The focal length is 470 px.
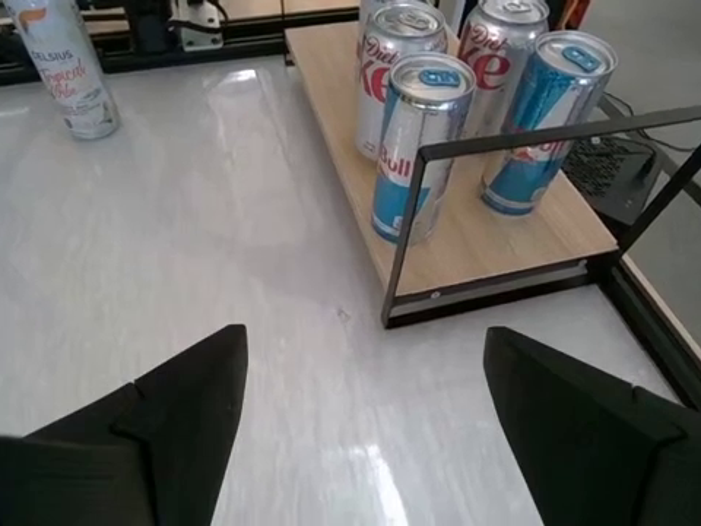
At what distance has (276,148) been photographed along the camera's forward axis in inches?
20.06

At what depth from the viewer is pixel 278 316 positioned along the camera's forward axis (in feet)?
1.265

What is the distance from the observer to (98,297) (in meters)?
0.385

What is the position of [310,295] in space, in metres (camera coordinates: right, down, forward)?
(-0.034, 0.028, 0.400)

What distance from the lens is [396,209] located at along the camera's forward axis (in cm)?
34.6

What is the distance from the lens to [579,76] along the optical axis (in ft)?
1.000

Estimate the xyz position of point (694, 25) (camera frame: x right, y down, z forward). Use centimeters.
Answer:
(177.3, -122.7, 252.8)

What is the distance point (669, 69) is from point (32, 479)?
9.260ft

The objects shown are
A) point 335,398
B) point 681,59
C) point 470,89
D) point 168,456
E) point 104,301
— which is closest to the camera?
point 168,456

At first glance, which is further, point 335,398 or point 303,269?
point 303,269

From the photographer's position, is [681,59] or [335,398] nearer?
[335,398]

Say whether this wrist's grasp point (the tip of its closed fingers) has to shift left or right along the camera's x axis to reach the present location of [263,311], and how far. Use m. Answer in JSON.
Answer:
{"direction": "left", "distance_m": 0.077}

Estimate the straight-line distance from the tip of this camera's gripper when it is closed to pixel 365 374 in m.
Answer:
0.259

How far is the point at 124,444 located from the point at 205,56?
630 millimetres

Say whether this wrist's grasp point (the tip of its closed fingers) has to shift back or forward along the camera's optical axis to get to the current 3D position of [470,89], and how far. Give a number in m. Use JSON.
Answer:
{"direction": "forward", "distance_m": 0.174}

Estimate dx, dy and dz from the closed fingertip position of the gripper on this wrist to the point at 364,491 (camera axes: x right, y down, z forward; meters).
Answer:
(0.004, 0.131, 0.200)

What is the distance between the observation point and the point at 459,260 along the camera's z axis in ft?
1.216

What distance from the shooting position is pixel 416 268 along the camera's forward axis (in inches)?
14.30

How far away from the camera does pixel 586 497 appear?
73 mm

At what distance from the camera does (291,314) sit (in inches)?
15.25

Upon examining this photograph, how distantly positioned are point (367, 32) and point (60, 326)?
33.2cm

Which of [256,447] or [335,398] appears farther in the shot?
[335,398]

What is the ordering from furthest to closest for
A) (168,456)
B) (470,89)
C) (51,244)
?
(51,244)
(470,89)
(168,456)

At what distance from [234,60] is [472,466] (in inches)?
21.54

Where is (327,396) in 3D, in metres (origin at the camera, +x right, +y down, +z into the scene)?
(-0.017, 0.098, 0.347)

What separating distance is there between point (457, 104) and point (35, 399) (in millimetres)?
353
